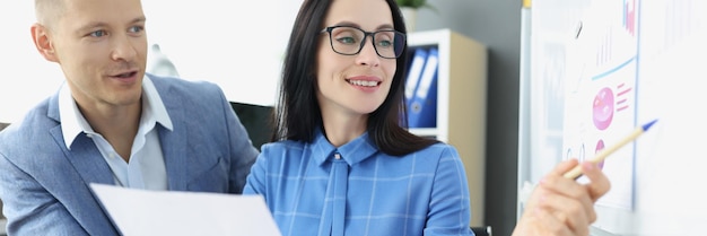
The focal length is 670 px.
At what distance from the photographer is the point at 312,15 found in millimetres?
1151

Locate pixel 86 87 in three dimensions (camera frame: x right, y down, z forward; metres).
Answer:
(-0.55, -0.06, 1.37)

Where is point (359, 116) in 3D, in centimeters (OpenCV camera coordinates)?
(1, 0, 120)

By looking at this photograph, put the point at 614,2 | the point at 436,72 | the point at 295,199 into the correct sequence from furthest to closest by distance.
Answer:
the point at 436,72, the point at 295,199, the point at 614,2

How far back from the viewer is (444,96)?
8.48 ft

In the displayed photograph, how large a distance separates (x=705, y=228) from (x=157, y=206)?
0.50 metres

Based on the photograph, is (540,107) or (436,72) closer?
(540,107)

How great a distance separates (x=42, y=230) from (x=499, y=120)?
192cm

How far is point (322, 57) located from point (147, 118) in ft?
1.73

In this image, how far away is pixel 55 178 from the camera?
4.40 ft

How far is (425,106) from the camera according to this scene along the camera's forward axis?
2.67 meters

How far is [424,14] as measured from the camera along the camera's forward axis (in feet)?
10.1

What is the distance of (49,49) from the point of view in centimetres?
144

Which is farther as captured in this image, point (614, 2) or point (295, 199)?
point (295, 199)

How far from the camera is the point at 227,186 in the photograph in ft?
4.99

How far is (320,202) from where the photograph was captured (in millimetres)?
1172

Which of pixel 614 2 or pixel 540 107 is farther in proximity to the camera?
pixel 540 107

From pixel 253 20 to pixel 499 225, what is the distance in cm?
142

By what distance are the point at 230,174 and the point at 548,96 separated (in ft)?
2.47

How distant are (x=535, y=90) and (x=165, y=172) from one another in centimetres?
95

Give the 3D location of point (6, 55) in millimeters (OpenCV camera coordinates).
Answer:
(-1117, -200, 2146)

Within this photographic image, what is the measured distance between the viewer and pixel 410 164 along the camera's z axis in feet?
3.76

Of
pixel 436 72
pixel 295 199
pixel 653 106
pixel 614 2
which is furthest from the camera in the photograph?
pixel 436 72
